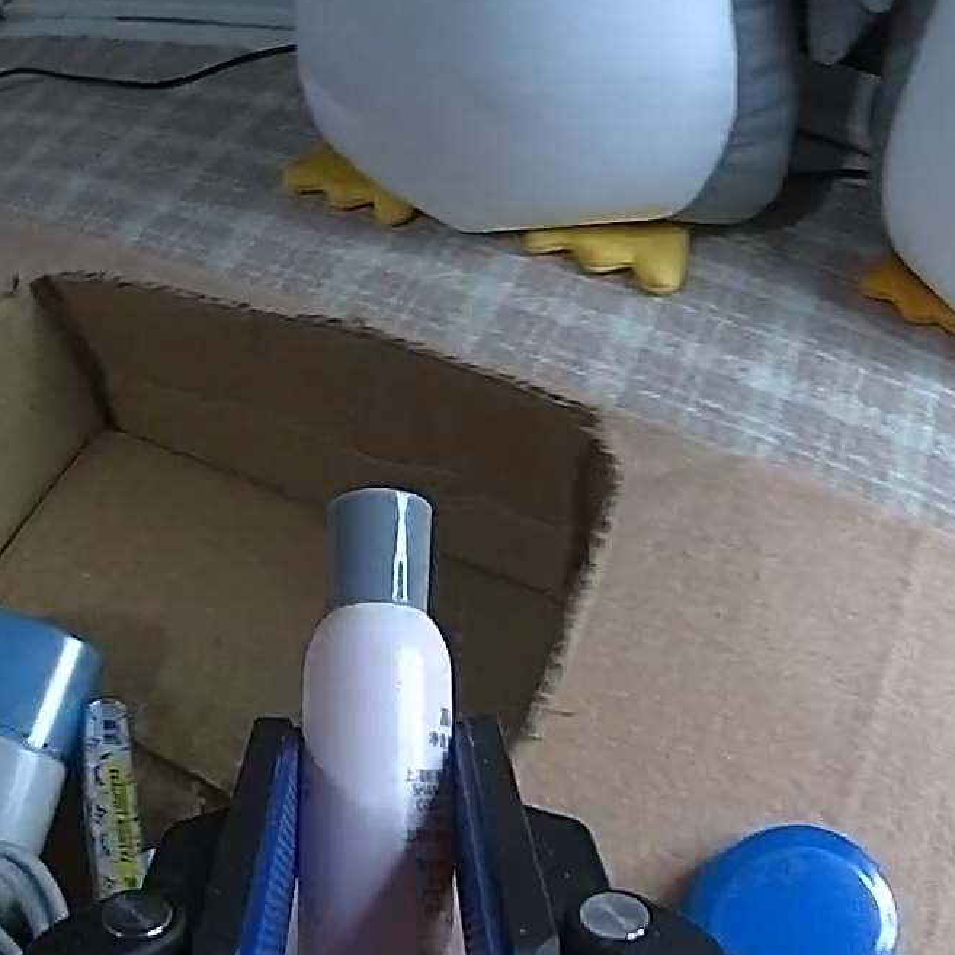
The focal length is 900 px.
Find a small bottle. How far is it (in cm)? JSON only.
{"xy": [372, 832], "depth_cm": 10.7}
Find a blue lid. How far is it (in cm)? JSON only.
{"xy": [792, 897], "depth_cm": 16.2}
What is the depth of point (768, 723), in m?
0.197
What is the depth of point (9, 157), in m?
0.384
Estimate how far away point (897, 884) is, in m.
0.170
